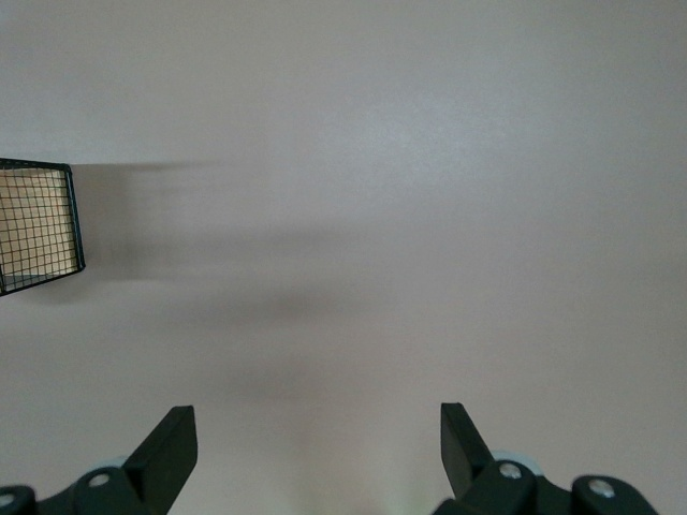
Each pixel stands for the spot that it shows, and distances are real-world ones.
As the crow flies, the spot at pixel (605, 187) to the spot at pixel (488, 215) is 16.8 centimeters.
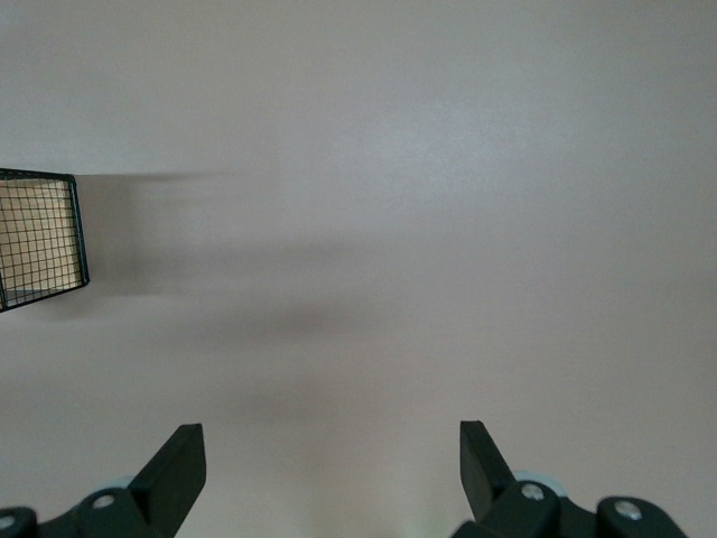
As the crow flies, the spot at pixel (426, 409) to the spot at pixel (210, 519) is 39.8 centimeters.
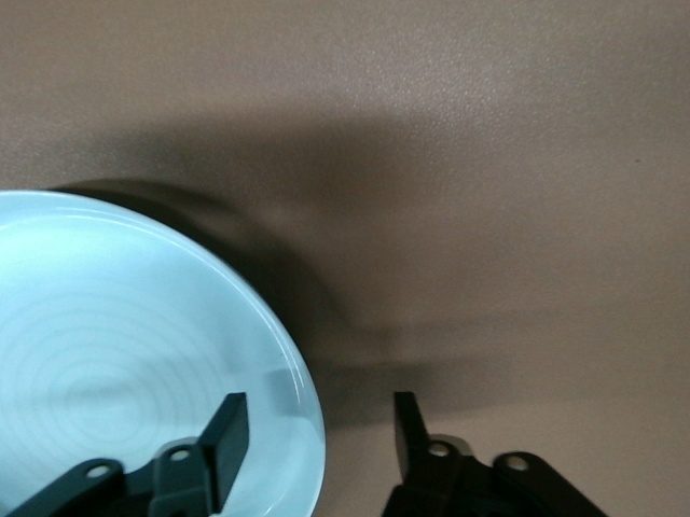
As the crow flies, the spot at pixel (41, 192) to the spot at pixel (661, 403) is 24.2 centimeters.
